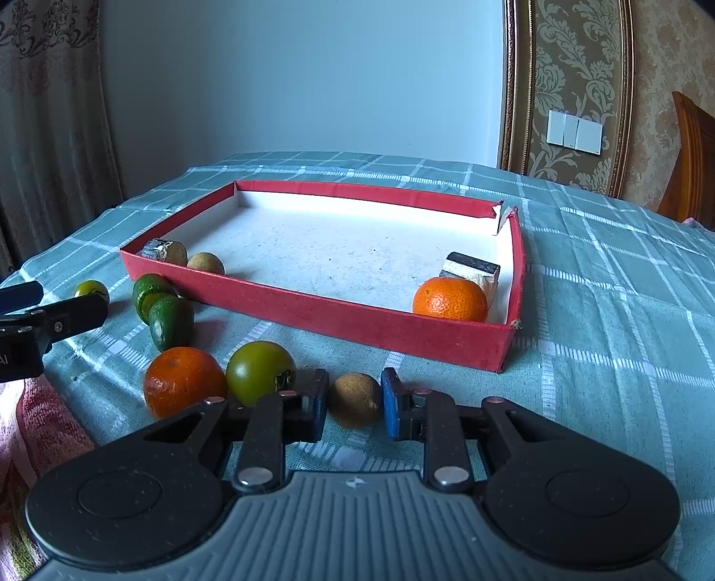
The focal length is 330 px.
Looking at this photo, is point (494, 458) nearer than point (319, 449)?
Yes

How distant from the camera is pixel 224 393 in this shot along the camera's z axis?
148mm

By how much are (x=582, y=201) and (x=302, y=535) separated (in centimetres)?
57.7

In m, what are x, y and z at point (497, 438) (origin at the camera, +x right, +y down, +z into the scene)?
(0.035, 0.034, 0.071)

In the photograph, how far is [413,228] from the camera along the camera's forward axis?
0.320 meters

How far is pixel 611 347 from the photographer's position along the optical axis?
181 millimetres

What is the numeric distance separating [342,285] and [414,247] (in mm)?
84

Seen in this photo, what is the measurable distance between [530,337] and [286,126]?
0.855m

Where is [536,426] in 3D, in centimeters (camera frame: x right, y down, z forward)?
(4.6, 3.2, 7.0)

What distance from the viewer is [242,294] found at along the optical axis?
203 mm

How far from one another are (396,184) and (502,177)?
0.210 metres

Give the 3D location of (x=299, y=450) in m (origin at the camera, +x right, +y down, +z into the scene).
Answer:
(-0.025, 0.069, 0.140)

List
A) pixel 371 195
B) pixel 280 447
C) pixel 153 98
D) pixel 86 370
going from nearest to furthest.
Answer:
pixel 280 447 < pixel 86 370 < pixel 371 195 < pixel 153 98

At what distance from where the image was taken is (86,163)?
0.785 m

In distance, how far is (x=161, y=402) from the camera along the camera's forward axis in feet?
0.427

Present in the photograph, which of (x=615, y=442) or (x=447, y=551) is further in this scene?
(x=615, y=442)

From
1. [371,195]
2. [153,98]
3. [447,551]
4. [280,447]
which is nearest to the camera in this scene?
[447,551]

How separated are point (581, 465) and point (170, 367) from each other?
0.531ft

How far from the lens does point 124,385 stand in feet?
0.544

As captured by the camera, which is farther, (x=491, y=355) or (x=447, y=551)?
(x=491, y=355)

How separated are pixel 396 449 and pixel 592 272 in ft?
0.857

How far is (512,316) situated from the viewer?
0.556 feet

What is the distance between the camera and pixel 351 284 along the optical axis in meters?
0.249
